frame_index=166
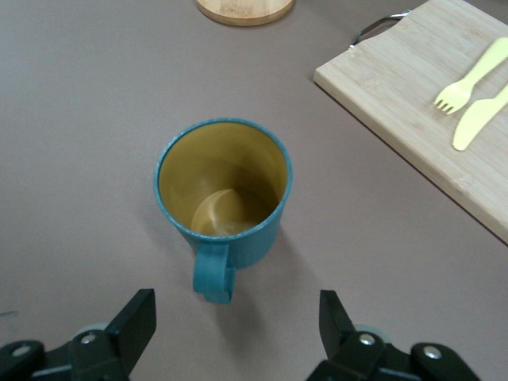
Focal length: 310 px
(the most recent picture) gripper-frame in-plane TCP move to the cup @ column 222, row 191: 0.022 metres left; 0.054 metres up
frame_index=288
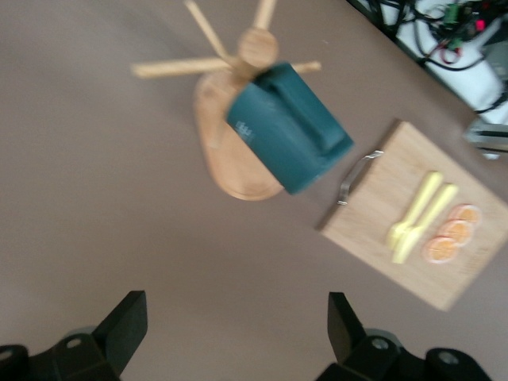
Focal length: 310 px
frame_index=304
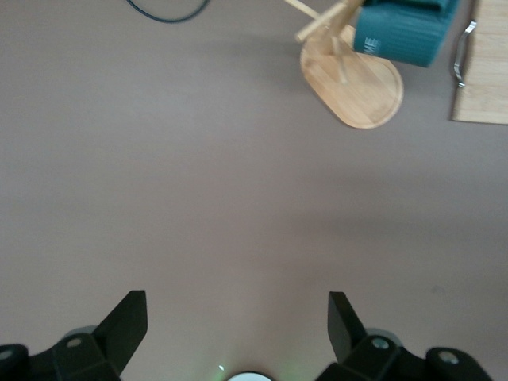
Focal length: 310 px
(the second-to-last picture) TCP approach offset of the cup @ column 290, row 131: 0.102 metres
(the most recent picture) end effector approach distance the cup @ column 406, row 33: 0.211 metres
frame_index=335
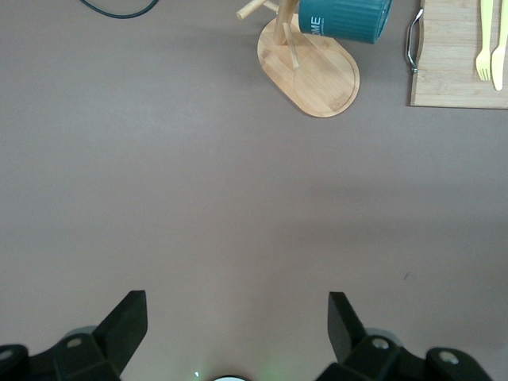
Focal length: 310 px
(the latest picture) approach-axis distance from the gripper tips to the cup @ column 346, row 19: 0.222 metres
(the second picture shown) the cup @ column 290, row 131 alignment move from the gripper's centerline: 0.038 metres right; 0.106 metres up
